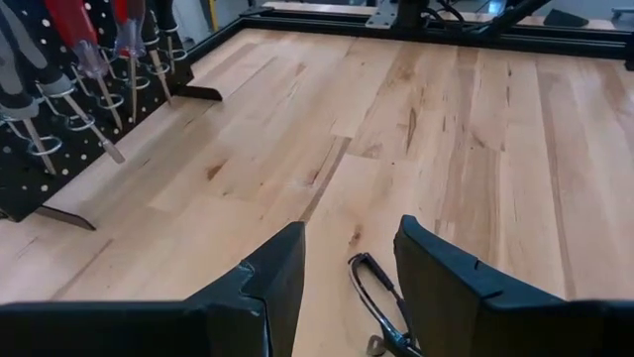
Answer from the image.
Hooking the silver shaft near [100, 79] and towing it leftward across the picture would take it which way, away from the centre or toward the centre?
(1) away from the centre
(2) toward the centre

1

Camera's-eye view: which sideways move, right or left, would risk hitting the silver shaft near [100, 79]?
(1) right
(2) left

2

